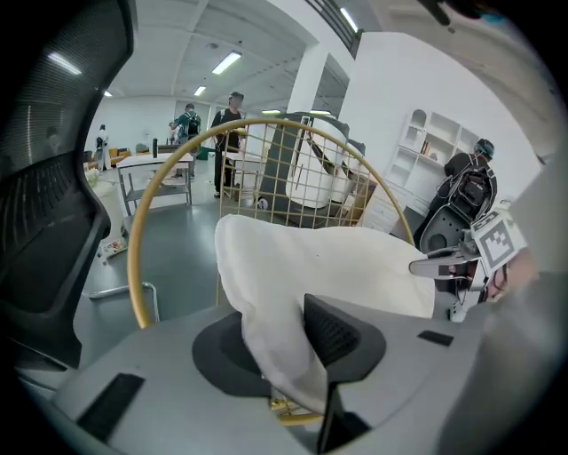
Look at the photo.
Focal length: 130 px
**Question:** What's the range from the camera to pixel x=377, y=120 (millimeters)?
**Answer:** 1425

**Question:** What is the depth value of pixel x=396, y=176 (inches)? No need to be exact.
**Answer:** 58

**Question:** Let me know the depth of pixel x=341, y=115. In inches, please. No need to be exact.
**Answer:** 71

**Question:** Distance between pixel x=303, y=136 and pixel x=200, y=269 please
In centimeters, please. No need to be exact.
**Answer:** 129

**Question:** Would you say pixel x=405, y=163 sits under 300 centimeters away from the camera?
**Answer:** Yes

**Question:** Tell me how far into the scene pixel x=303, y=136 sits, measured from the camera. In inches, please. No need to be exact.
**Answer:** 41

